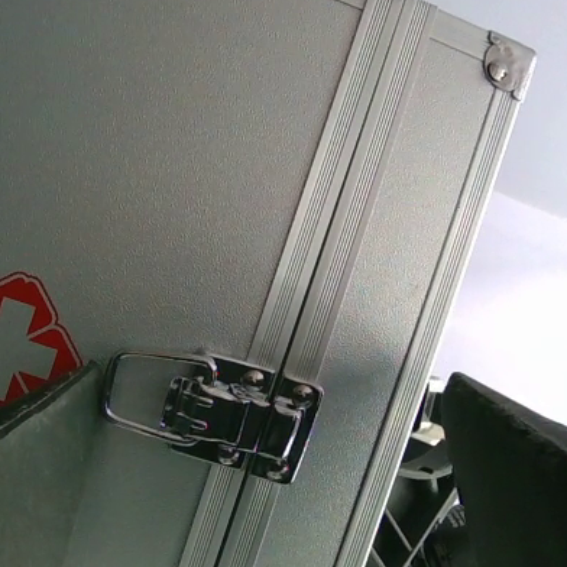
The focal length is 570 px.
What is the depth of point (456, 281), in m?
0.155
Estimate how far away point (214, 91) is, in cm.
14.3
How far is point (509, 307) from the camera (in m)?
0.872
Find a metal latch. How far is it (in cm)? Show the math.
Location: (233, 411)
Edge pixels: (106, 375), (308, 436)
Size in the image = sqrt((308 - 106)**2 + (436 - 375)**2) = 211 px
True size ~ 5.4 cm
Distance from the camera = focal length * true size / size in the image = 570 * 5.4 / 211 = 14.6 cm
